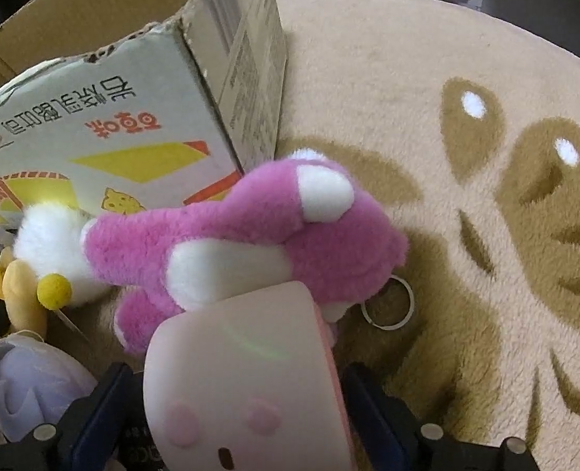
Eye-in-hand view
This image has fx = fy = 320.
**Question:** Camera distance of pixel (282, 224)? A rough figure will do.
**Answer:** 4 inches.

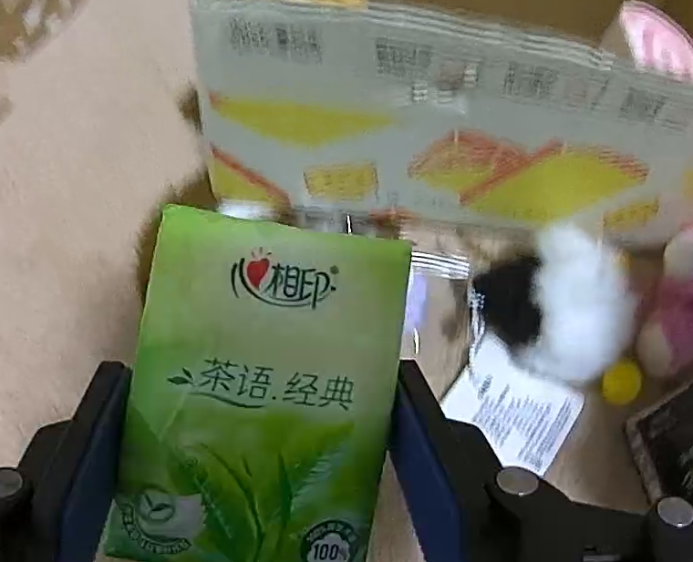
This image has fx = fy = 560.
**Question:** Camera distance of pixel (605, 323)? A rough figure will do.
**Answer:** 8 inches.

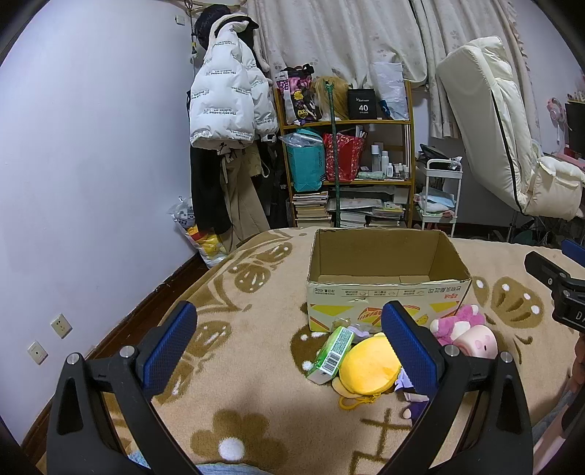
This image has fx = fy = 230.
**Question:** Camera distance of pixel (322, 162)? A rough figure will do.
**Answer:** 44 inches.

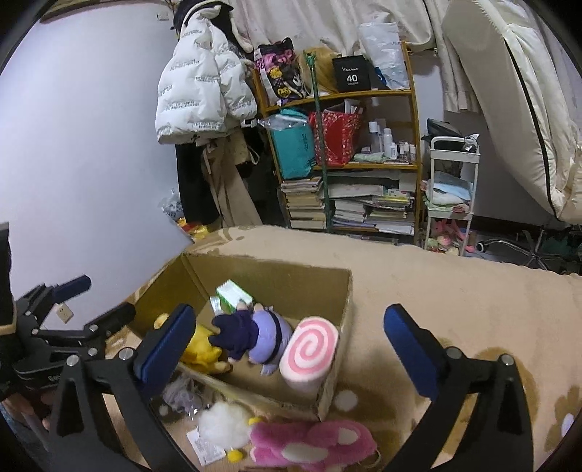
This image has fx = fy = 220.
**Question:** Camera distance of pixel (447, 226)? A rough figure will do.
**Answer:** 37 inches.

